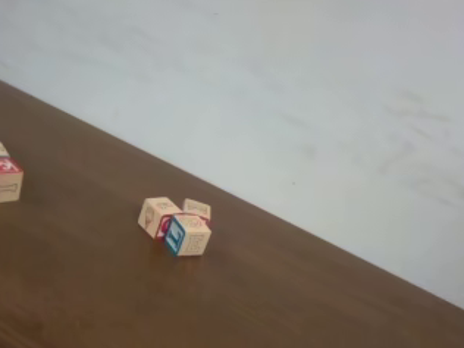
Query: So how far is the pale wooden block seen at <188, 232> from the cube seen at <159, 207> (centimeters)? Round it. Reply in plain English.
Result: The distance from the pale wooden block seen at <188, 232> to the cube seen at <159, 207> is 4cm.
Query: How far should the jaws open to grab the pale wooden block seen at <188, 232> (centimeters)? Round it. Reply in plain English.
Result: The span of the pale wooden block seen at <188, 232> from edge to edge is 4cm.
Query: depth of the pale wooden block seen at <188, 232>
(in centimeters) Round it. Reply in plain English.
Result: The pale wooden block seen at <188, 232> appears at a camera distance of 46cm.
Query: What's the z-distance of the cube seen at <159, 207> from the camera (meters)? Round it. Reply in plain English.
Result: From the viewpoint of this photo, the cube seen at <159, 207> is 0.48m away.
